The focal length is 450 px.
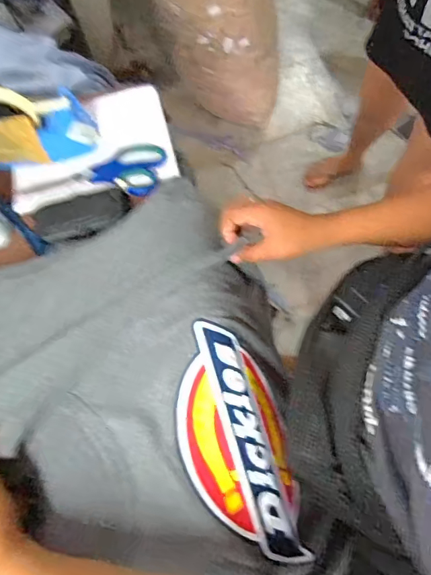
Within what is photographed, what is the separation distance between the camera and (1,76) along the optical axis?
759mm

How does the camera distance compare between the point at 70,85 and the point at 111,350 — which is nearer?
the point at 111,350

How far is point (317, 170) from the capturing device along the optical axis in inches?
56.99

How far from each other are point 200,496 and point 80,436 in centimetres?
12.3

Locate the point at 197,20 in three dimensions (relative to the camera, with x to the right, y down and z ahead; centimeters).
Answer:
(-4.3, -75.9, 122.1)

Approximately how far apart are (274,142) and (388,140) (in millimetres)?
392

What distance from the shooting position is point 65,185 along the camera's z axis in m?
0.57

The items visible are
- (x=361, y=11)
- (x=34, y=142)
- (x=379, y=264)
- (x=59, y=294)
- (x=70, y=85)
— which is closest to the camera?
(x=379, y=264)

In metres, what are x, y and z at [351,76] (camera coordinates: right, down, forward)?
(0.483, -0.745, 1.490)

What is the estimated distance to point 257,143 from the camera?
60.87 inches

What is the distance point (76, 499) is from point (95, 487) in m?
0.02

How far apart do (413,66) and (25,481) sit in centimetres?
80.6

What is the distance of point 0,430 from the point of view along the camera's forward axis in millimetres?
427

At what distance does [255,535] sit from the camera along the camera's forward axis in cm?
42.3

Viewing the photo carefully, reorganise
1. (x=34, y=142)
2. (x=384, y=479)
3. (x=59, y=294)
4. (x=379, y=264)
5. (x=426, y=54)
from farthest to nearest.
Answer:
(x=426, y=54), (x=34, y=142), (x=59, y=294), (x=379, y=264), (x=384, y=479)

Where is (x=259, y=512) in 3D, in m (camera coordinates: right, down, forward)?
(0.044, 0.203, 0.433)

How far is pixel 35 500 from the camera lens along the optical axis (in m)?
0.41

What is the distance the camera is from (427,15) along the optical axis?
2.077 feet

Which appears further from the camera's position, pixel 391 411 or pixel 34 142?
pixel 34 142

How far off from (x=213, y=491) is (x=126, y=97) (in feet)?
1.61

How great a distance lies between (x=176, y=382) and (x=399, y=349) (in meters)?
0.23

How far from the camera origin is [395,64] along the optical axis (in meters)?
0.77
